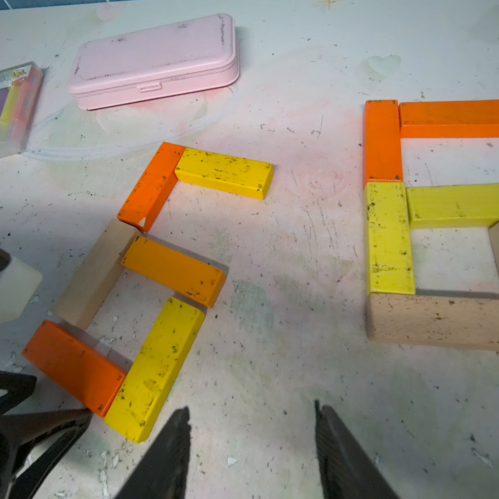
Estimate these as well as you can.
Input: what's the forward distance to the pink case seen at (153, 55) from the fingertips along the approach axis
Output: 13 inches
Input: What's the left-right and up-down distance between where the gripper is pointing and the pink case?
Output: 4 inches to the left and 5 inches up
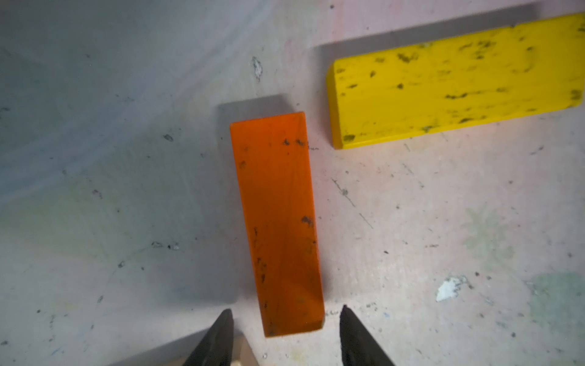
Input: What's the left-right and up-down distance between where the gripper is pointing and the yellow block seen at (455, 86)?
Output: 2 inches to the right and 3 inches up
